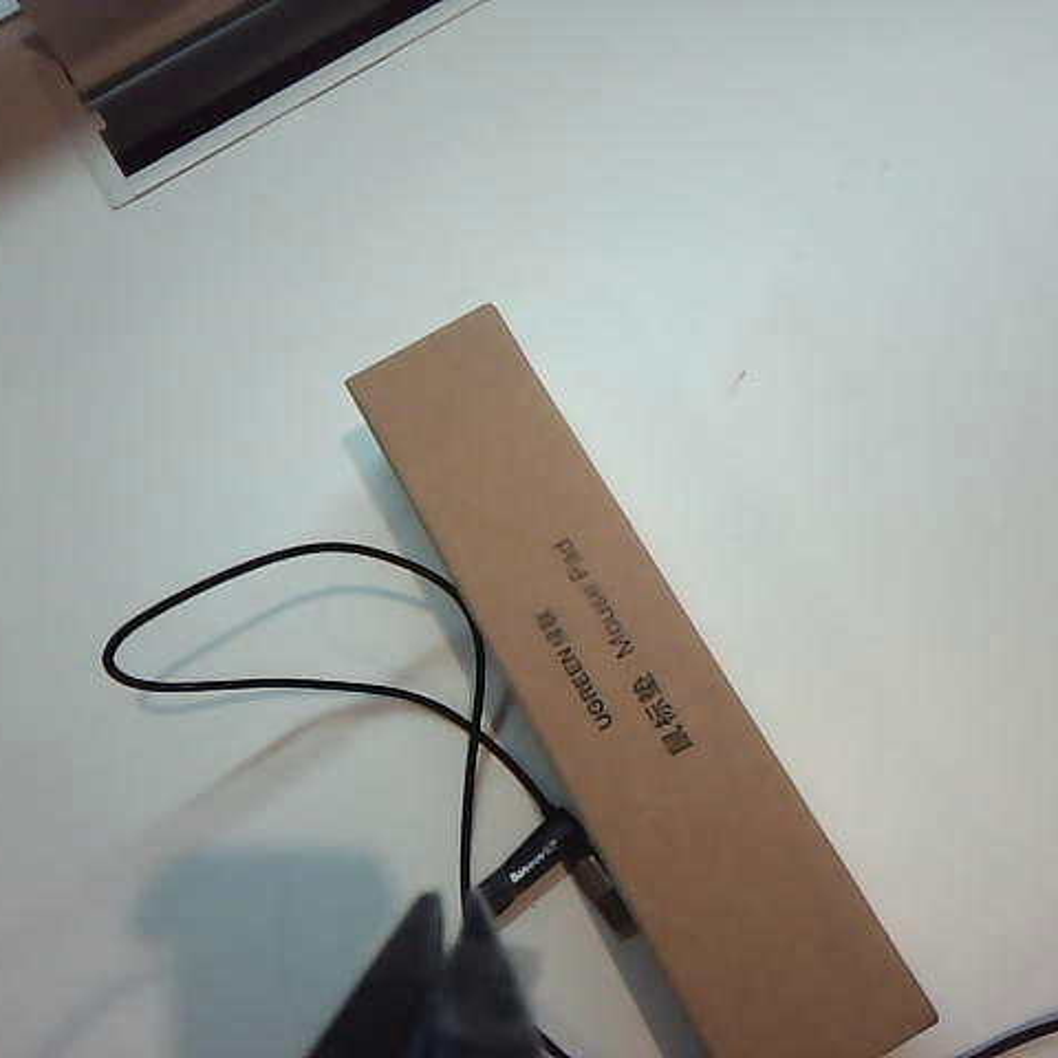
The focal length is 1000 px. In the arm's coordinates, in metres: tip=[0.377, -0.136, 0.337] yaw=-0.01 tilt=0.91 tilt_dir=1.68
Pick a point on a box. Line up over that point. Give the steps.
Box: pixel (631, 706)
Going straight down, the gripper lands at: (640, 951)
Offset right in the picture ≈ 0.002 m
Offset up in the picture ≈ 0.075 m
Picture right, in the arm's axes = (cos(yaw), sin(yaw)) = (cos(-0.01), sin(-0.01)) = (1.000, -0.010)
Picture up, in the arm's axes = (-sin(yaw), cos(yaw)) = (0.010, 1.000)
Move = offset right * picture right + offset up * picture up = 0.002 * (1.000, -0.010) + 0.075 * (0.010, 1.000) = (0.003, 0.075) m
Goal = tip + move = (0.377, -0.136) + (0.003, 0.075) = (0.380, -0.061) m
Length of the move = sqrt(0.003^2 + 0.075^2) = 0.075 m
Lined up already (within 0.02 m)? 0.075 >= 0.02, so no
